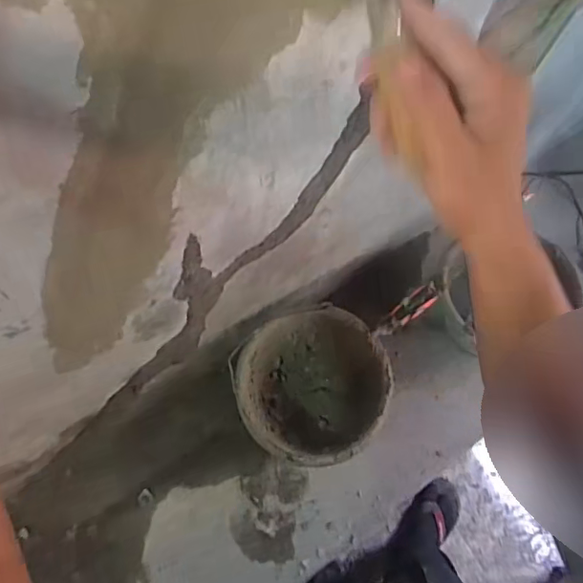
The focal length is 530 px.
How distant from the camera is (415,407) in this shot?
1.018 meters

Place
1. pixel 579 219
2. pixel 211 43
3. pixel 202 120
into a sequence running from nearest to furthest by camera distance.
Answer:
1. pixel 211 43
2. pixel 202 120
3. pixel 579 219

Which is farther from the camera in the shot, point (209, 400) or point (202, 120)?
point (209, 400)

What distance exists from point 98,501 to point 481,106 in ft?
3.055

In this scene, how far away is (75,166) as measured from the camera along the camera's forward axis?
0.443 m

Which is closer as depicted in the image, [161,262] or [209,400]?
[161,262]

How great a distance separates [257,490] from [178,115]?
72.3 cm

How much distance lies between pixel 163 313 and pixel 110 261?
7.29 inches

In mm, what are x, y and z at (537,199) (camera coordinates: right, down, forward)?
(550, -206, 1187)

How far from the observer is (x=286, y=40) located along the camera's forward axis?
45.9cm

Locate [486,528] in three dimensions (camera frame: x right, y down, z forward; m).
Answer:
(0.533, 0.645, 1.449)

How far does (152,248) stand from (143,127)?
18.2 centimetres

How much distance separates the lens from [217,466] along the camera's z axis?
3.220 feet

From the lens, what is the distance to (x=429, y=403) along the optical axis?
1035 millimetres

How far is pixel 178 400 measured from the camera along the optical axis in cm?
101.5

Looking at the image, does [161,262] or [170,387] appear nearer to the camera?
[161,262]

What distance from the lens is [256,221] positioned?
685 mm

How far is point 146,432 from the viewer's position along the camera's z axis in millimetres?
991

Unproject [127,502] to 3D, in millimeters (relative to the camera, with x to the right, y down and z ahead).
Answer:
(-299, 385, 970)

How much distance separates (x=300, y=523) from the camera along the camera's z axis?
0.938 meters

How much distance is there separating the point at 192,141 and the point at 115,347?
0.356m

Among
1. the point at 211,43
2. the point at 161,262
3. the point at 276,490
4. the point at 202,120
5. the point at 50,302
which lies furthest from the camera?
the point at 276,490

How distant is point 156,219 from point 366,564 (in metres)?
1.201
